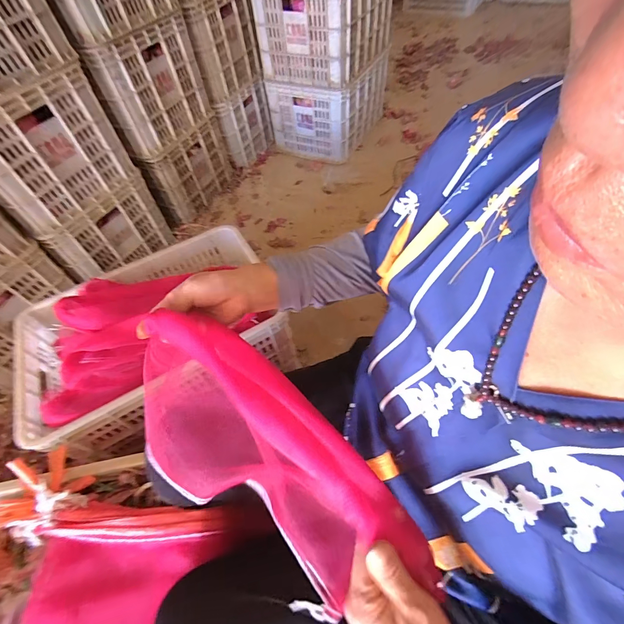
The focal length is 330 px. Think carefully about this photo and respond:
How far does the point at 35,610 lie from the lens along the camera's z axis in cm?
43.8

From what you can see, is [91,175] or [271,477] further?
[91,175]

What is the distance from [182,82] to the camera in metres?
1.071

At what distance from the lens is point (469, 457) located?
256 millimetres

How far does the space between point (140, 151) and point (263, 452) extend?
1057 mm

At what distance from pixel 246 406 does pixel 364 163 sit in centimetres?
134.8

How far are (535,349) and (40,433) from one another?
2.512 ft

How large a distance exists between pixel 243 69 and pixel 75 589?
5.028 feet

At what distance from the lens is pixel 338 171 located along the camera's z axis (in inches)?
53.97

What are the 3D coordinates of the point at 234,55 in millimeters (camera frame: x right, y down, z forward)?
(-282, -937, 1210)

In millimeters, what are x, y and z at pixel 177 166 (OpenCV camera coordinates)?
(-461, -496, 1131)

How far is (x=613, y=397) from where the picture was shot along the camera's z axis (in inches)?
6.44

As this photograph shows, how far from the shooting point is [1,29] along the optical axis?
69.9 cm

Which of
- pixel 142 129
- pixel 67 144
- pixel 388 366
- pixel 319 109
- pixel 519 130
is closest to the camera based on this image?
pixel 519 130

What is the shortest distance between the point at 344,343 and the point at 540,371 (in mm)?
824

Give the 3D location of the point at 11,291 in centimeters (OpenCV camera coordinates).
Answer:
(-78.2, -5.4, 86.3)

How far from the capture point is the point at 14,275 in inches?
33.60

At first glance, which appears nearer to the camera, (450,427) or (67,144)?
(450,427)

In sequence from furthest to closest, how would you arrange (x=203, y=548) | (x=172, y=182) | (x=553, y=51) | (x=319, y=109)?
(x=553, y=51), (x=319, y=109), (x=172, y=182), (x=203, y=548)

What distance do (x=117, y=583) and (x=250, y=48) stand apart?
5.195ft

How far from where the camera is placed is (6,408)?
0.921 meters

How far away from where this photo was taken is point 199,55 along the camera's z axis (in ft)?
3.648
